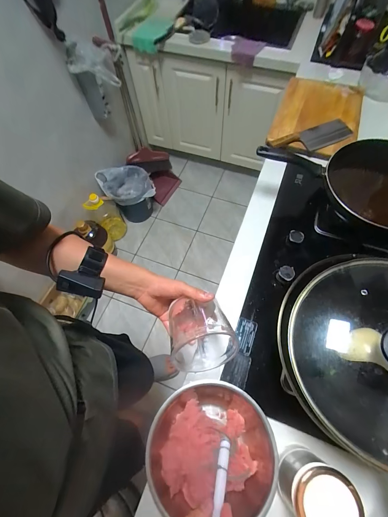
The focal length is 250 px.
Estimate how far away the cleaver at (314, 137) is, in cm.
81.7
